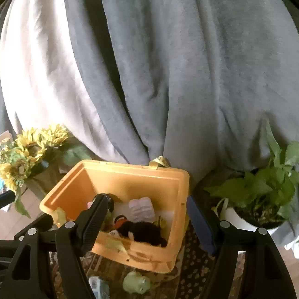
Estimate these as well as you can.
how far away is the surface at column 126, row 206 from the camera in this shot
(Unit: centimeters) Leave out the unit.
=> 37.9
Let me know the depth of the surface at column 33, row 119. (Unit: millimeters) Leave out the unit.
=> 377
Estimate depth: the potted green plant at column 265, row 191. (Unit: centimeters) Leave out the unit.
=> 13.3
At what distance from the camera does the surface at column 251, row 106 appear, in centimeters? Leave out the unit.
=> 20.3
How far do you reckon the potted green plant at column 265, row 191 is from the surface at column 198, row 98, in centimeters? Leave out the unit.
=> 17.5
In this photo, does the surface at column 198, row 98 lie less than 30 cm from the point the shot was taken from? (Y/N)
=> Y.
